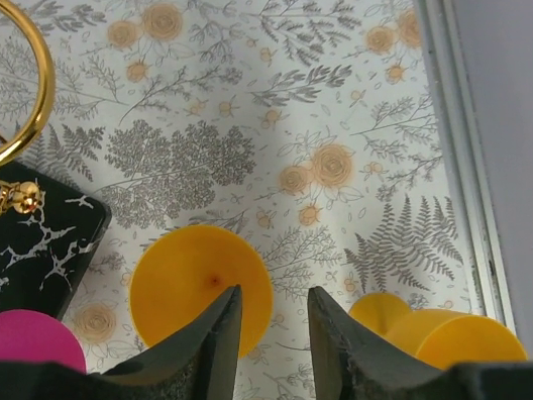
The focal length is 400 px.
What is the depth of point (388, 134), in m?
0.407
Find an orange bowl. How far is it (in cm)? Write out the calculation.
Pixel: (196, 261)
Edges: (131, 280), (272, 296)
Size in pixels = sqrt((272 - 131)^2 + (296 - 280)^2) = 142 px
Real size ≈ 8.1 cm
Distance = focal length * real size / size in pixels = 400 * 8.1 / 142 = 22.8 cm
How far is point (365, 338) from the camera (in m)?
0.092
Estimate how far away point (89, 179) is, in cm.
38.2
